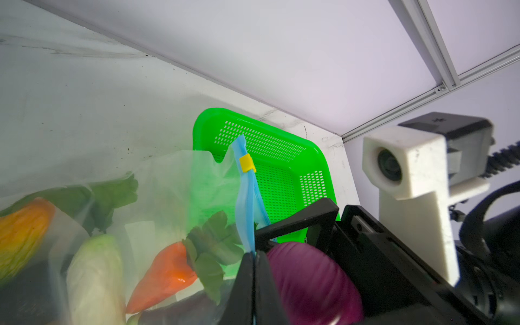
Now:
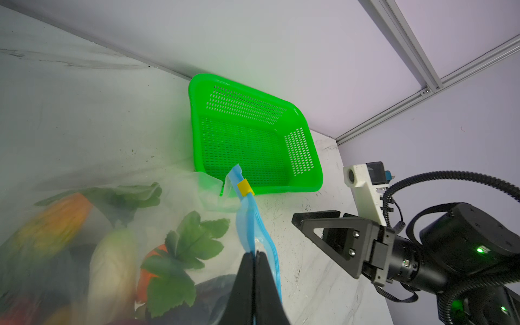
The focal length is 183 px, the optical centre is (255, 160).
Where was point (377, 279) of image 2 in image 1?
moved
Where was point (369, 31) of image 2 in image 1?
[387, 22]
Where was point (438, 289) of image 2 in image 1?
moved
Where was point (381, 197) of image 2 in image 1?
moved
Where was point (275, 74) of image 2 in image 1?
[283, 66]
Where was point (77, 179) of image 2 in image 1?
[66, 182]
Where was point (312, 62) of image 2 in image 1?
[323, 54]
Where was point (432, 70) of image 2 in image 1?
[452, 66]
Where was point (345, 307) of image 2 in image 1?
hidden
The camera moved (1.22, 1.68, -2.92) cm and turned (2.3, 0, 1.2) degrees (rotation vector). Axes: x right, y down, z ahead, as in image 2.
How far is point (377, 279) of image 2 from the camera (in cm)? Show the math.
Match in image 1: it moved, so can't triangulate
Estimated depth ≈ 21.1 cm
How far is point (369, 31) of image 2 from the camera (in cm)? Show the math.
Match in image 1: (387, 22)
Lens distortion: small, but non-square pixels can throw off triangulation
Estimated depth ≈ 46.1 cm
